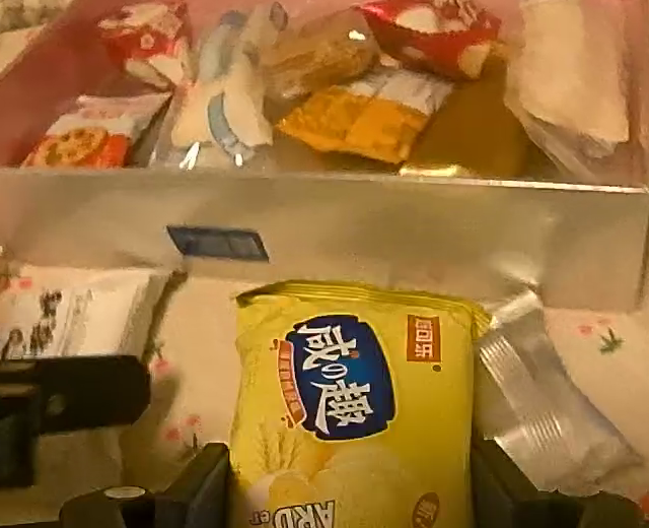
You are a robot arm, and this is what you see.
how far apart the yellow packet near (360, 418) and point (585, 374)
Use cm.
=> 8.3
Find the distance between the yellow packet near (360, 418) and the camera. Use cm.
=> 13.8
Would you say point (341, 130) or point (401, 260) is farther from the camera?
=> point (341, 130)
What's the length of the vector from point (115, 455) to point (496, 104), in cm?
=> 17.4
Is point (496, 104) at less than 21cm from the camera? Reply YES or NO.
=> NO.
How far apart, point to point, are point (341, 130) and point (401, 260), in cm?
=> 6.9
